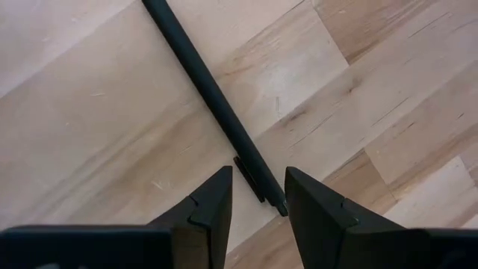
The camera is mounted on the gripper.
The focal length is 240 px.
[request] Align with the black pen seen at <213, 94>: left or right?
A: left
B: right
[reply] A
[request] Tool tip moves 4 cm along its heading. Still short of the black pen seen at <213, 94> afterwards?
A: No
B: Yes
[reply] A
